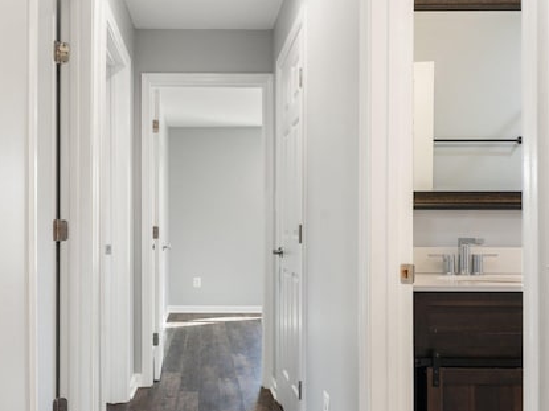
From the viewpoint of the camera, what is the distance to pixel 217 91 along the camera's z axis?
5.75m

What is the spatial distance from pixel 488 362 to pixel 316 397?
3.01ft

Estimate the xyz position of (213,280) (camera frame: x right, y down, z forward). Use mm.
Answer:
(-785, 970, 7631)

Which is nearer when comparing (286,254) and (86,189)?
(86,189)

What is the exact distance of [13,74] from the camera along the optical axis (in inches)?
57.0

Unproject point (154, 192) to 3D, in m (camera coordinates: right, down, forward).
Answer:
(-0.85, -0.09, 4.17)

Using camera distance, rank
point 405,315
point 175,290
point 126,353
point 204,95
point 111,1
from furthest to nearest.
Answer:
point 175,290
point 204,95
point 126,353
point 111,1
point 405,315

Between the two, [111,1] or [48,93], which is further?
[111,1]

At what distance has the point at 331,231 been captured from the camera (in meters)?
2.34

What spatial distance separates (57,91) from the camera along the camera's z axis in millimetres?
2494

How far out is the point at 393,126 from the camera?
5.84ft

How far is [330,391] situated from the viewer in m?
2.32

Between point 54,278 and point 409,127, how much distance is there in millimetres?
1544

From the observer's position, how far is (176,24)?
4.11 meters

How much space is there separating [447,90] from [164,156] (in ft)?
15.7

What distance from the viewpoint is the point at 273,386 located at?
13.1 ft

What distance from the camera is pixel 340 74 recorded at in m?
2.22

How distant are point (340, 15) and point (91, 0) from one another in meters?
1.10

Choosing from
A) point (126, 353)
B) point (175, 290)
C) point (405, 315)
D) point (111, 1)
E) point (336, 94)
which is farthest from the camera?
point (175, 290)

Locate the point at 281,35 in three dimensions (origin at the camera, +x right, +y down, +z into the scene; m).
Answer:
(0.04, -1.08, 3.84)

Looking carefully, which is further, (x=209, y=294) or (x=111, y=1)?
(x=209, y=294)

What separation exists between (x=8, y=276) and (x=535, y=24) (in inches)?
47.5

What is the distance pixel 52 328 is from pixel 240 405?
162cm
